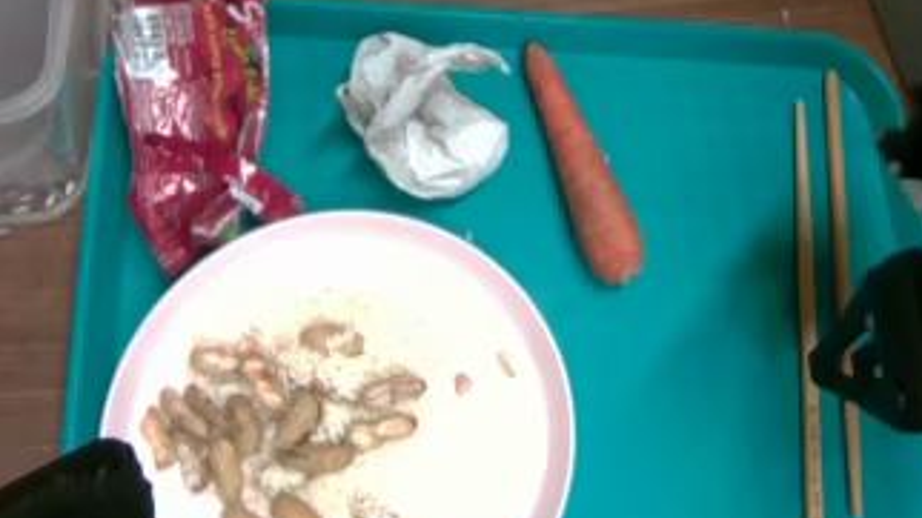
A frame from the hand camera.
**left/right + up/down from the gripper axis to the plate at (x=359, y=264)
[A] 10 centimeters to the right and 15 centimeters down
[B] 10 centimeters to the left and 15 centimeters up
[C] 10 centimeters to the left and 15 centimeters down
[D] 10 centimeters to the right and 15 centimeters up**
C

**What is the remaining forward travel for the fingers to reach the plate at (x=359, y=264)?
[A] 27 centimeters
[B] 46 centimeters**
A

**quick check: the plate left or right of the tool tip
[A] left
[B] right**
A

